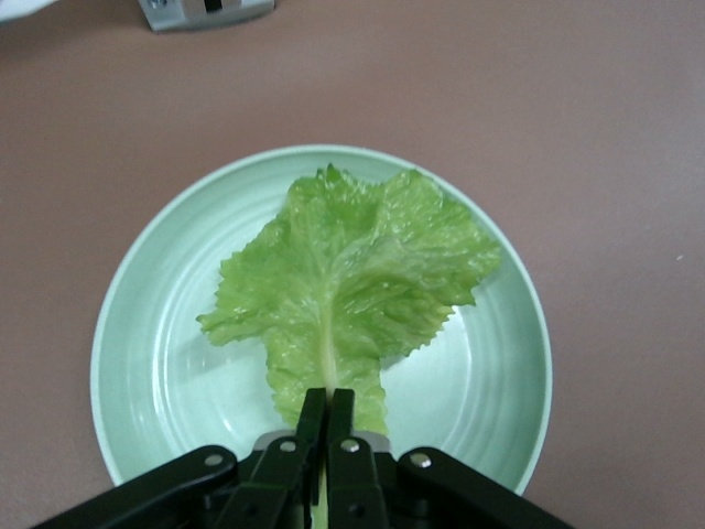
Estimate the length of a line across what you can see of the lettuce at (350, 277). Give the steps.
Physical span ≈ 12.6 cm
Edges: (273, 391), (421, 175)
Apparent span = √((421 - 273)² + (391 - 175)²) = 262 px
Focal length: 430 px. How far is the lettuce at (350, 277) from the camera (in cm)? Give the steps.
Distance = focal length × physical span / apparent span = 430 × 12.6 / 262 = 20.7 cm
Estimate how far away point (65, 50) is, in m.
0.251
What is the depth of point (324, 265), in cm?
20.4
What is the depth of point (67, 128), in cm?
23.4
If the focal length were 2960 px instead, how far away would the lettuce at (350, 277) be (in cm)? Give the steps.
Distance = focal length × physical span / apparent span = 2960 × 12.6 / 262 = 142.4 cm
